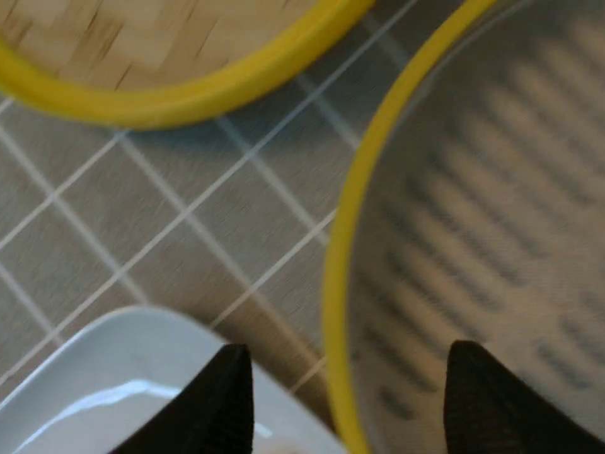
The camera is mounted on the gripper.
[request] How far does pixel (493, 293) lie from the point of view of this shot, in millimeters? Answer in a sentence.
[reply] The z-distance from the camera to pixel (493, 293) is 238 millimeters.
[request] Can you tell how far pixel (452, 303) is from the camera, in millimeters? Answer in a sentence.
[reply] Pixel (452, 303) lies at roughly 237 millimeters from the camera.
[request] how far between pixel (84, 283) and pixel (587, 306)
Report lengths in millimeters. Answer in a sentence.
[reply] distance from pixel (84, 283) to pixel (587, 306) is roughly 207 millimeters
[request] Pixel (31, 84) and pixel (452, 303): distance, in millimeters? Answer in a sentence.
[reply] The 3D distance between pixel (31, 84) and pixel (452, 303) comes to 189 millimeters.
[request] How much more depth does pixel (84, 283) have than pixel (217, 97), in millimeters? Answer in a sentence.
[reply] Behind pixel (217, 97), at a greater camera distance, sits pixel (84, 283), by 31 millimeters.
